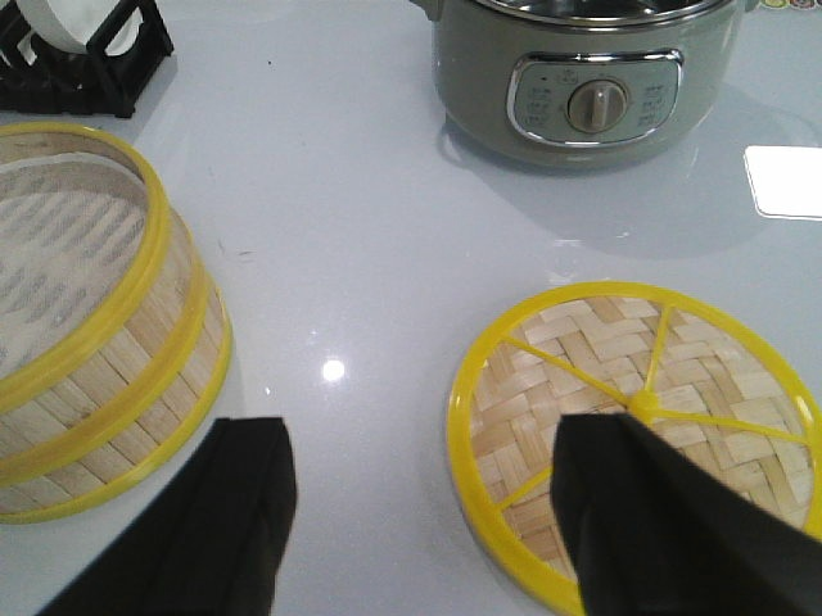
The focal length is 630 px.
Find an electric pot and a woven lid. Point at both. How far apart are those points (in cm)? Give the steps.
Electric pot: at (555, 82), depth ~ 44.4 cm
Woven lid: at (646, 352), depth ~ 39.2 cm
Difference across the image ~ 18.9 cm
Depth difference = 44.4 - 39.2 = 5.2 cm
Straight-line distance = sqrt(difference across the image**2 + depth difference**2) = sqrt(18.9**2 + 5.2**2) = 19.6 cm
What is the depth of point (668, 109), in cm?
46.5
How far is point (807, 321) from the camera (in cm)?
43.6
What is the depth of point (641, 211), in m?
0.50
